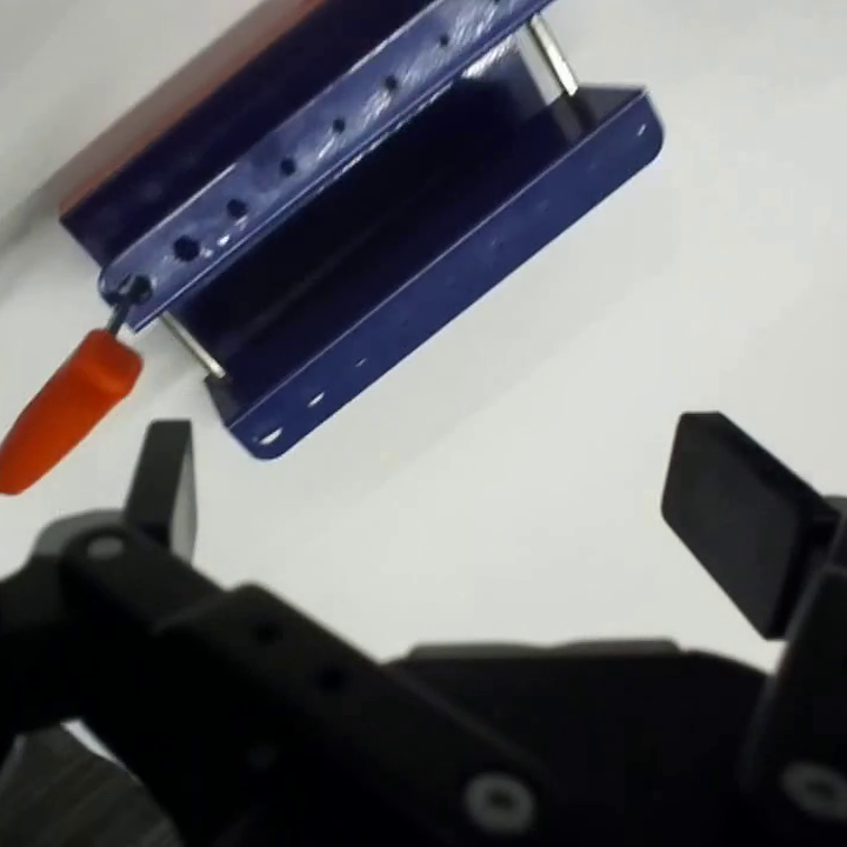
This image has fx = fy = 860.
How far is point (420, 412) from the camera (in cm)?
40.1
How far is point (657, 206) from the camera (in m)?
0.390
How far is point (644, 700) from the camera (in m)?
0.087
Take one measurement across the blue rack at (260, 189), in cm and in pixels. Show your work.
Physical span ≈ 16.4 cm
Opposite edges: (177, 327), (522, 53)
Span in pixels = √((522 − 177)² + (327 − 53)²) = 441 px
